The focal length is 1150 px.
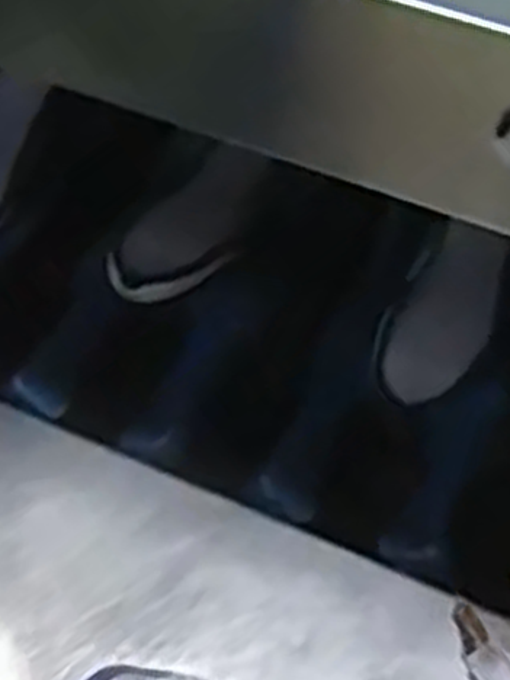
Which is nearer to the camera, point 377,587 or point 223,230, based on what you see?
point 377,587

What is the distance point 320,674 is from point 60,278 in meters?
0.343

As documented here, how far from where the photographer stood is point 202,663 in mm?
669

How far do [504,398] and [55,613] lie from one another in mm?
321

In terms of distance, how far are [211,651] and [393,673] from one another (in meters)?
0.102

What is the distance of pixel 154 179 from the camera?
87.2cm

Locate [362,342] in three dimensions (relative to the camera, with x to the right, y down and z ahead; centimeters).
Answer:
(7.5, 0.0, 81.7)

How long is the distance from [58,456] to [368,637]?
0.215 m

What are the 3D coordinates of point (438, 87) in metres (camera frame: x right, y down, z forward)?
(0.131, -0.181, 0.817)

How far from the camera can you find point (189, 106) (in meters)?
0.879

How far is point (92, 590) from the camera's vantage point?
686mm

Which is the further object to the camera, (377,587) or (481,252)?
(481,252)

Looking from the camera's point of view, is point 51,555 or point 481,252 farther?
point 481,252

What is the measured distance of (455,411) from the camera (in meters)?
0.790

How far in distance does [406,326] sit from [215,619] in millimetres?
253

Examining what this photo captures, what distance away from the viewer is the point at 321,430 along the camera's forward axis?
80.5 centimetres

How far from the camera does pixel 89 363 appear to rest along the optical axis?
0.817m

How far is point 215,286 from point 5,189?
0.622ft

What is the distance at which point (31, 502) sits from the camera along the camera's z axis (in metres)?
0.710

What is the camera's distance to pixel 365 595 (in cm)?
68.3

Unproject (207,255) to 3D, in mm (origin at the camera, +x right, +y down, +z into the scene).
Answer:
(-33, -60, 795)
